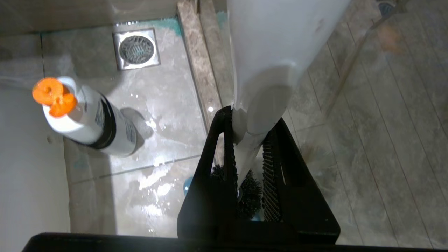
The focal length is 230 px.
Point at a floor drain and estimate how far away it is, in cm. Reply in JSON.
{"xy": [135, 46], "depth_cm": 55.2}
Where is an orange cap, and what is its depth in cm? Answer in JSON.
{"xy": [51, 95], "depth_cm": 24.6}
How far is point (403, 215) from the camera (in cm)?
52.5
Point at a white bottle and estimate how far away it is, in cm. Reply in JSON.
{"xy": [95, 125], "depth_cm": 30.4}
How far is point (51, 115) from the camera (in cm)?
23.4
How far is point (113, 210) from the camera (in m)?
0.46
